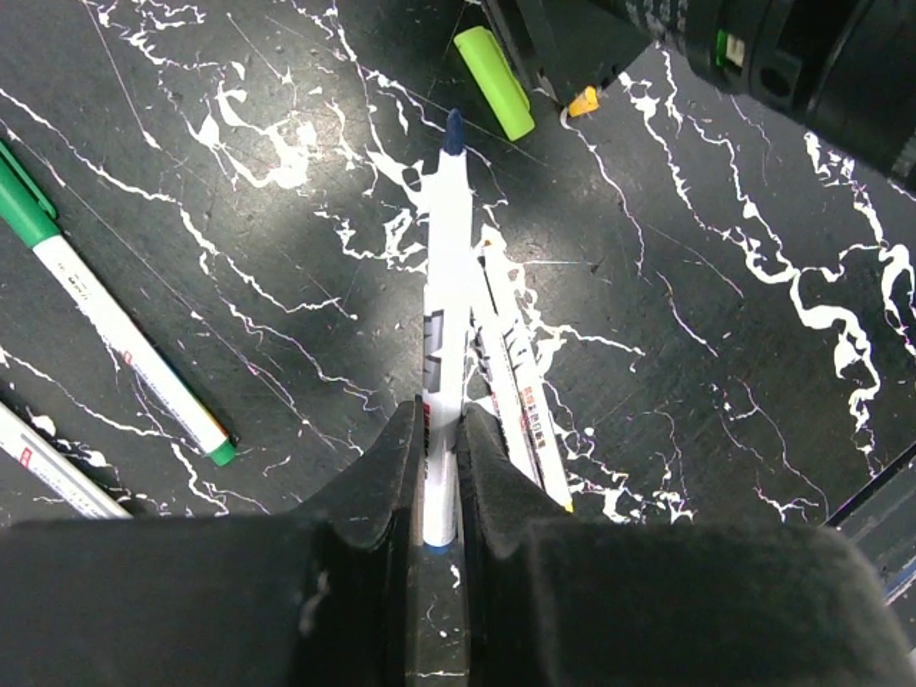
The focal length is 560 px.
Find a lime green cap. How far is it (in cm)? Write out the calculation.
Position in the image: (481, 53)
Edge pixels: (469, 30), (526, 132)
Apparent size = √((526 - 469)² + (132 - 30)²) = 117 px
Physical size ≈ 4.1 cm
Distance from the camera = focal length · physical size / apparent size = 560 · 4.1 / 117 = 19.6 cm
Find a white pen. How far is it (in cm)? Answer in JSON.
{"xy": [100, 501], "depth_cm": 21.1}
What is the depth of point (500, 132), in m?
0.218
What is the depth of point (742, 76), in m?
0.099
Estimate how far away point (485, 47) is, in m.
0.202
